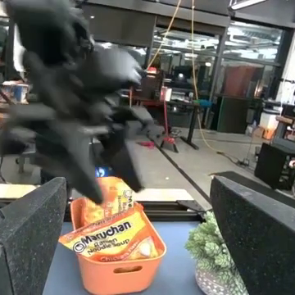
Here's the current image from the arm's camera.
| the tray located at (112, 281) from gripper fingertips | 359 millimeters |
